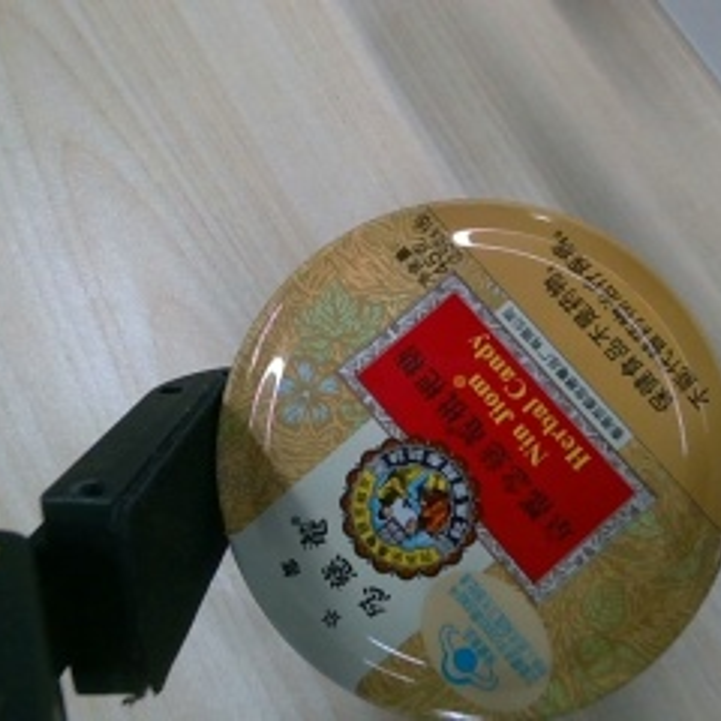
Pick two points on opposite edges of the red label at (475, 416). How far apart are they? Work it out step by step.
Real size ≈ 3.4 cm
Endpoints: (402, 334), (584, 538)
Apparent size = sqrt((584 - 402)^2 + (538 - 334)^2) = 273 px
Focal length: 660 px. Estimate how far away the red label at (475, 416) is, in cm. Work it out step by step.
Distance from the camera = focal length * real size / apparent size = 660 * 3.4 / 273 = 8.2 cm
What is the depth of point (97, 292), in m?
0.14
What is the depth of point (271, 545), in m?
0.08
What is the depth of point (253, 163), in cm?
14.9
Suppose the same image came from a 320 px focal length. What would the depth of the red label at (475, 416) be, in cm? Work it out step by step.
Distance from the camera = focal length * real size / apparent size = 320 * 3.4 / 273 = 4.0 cm
